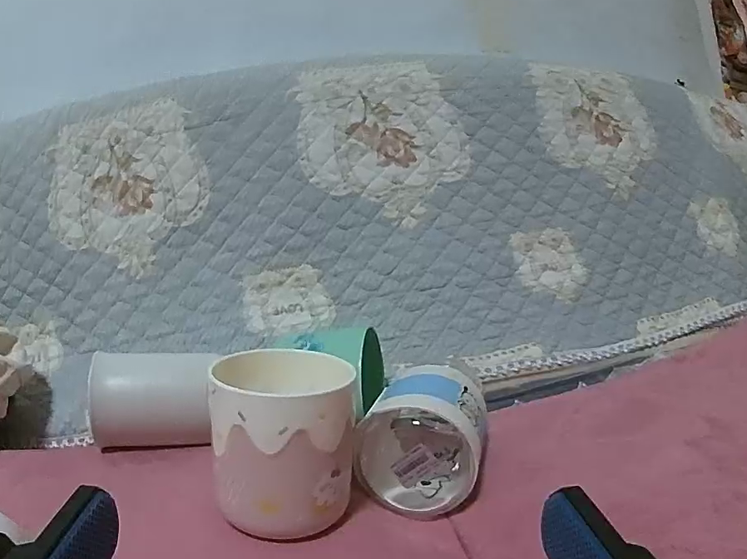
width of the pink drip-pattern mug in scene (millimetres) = 74
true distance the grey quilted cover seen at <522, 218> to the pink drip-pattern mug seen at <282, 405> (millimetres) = 409
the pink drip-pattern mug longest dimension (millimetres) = 112
